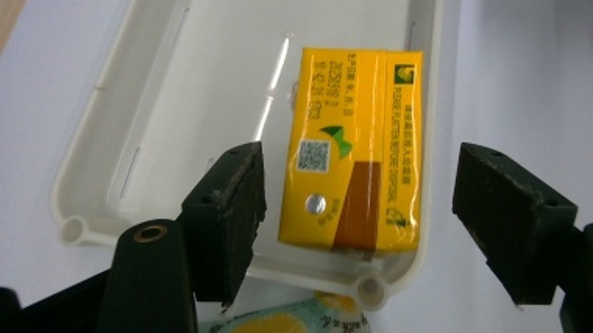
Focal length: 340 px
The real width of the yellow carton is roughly 4 centimeters.
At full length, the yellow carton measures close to 6 centimeters.
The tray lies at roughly 24 centimeters from the camera.
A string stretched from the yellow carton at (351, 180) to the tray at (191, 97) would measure 18 centimeters.
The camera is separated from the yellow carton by 10 centimeters.
